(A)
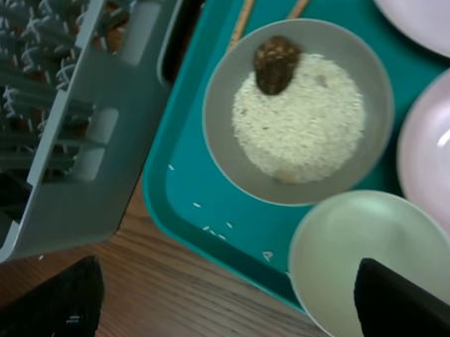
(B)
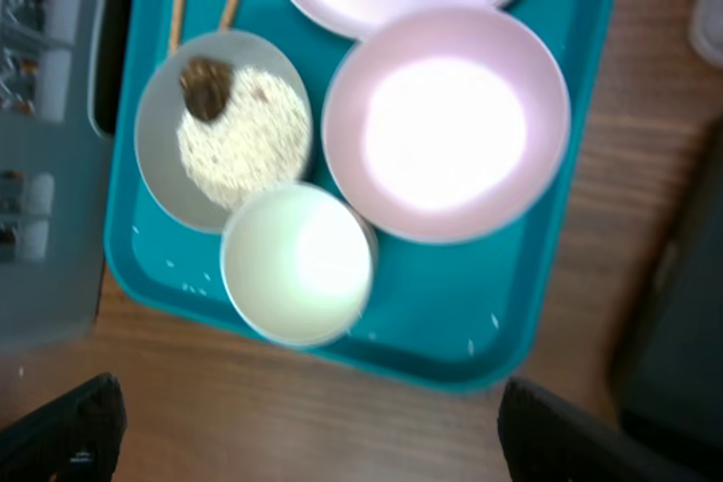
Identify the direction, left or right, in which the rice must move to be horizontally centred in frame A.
left
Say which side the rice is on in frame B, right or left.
left
